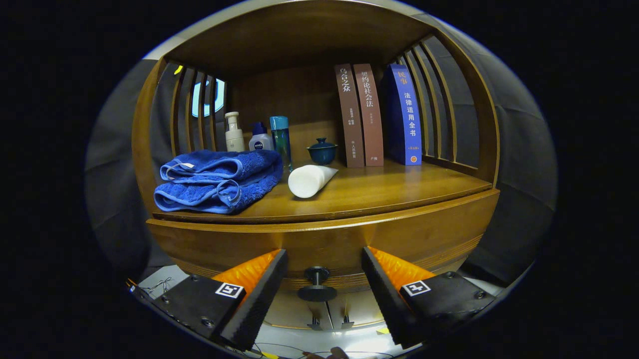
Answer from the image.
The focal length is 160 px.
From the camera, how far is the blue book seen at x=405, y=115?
Roughly 26.7 centimetres.
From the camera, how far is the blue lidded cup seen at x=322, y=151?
Roughly 35.0 centimetres.
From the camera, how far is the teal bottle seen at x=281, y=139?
Roughly 32.8 centimetres.
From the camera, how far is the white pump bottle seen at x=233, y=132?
Roughly 32.2 centimetres.
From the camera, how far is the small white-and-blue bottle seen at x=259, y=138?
Roughly 34.8 centimetres.
